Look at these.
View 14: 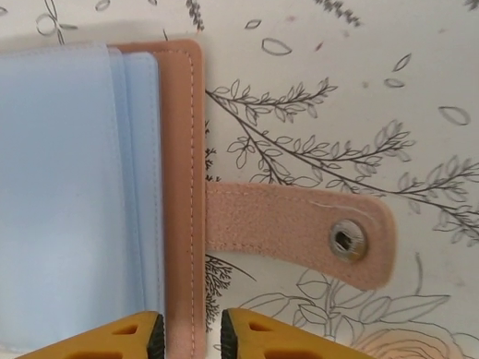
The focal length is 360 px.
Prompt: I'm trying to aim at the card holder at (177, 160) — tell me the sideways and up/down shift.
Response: 0.005m to the left, 0.032m up

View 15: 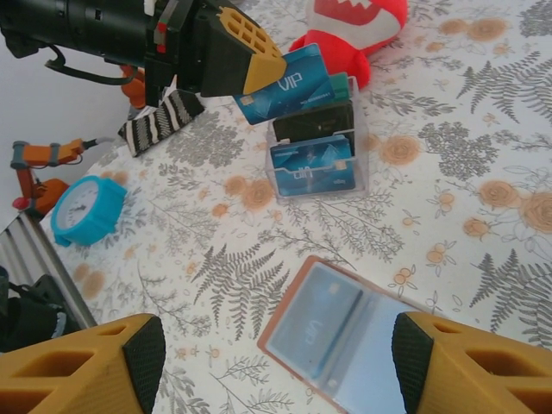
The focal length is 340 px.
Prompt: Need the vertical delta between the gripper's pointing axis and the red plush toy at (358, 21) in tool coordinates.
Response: 0.092m up

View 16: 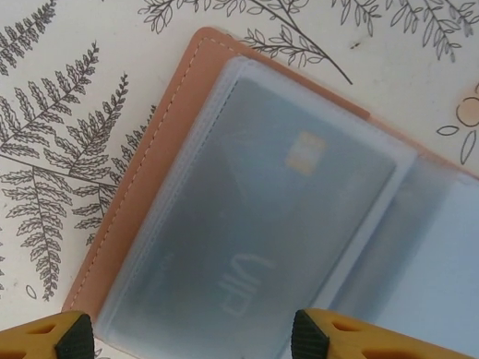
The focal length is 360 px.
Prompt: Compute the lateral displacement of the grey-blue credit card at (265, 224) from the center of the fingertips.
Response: 0.022m to the right

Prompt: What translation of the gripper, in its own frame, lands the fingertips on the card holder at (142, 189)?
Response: 0.016m to the left, 0.022m up, 0.037m forward

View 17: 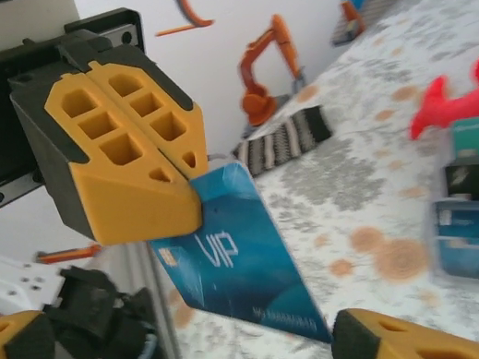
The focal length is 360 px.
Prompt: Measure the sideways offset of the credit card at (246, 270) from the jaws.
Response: 0.016m to the right

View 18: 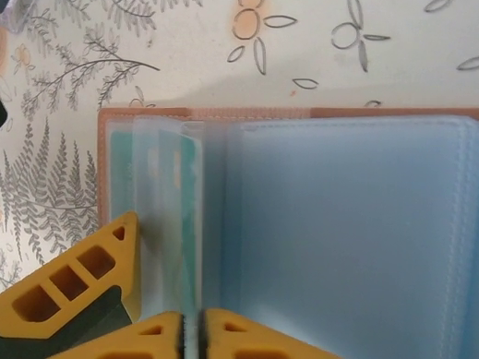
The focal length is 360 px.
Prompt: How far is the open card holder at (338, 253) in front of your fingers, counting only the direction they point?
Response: about 0.013m

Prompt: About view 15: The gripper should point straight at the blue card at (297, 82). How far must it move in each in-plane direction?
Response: 0.017m to the right, 0.039m up

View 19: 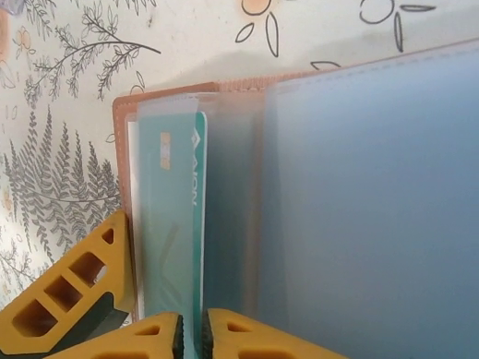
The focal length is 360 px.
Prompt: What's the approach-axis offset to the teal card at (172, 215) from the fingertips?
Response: about 0.029m

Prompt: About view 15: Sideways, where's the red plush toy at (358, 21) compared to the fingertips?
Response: 0.097m to the right

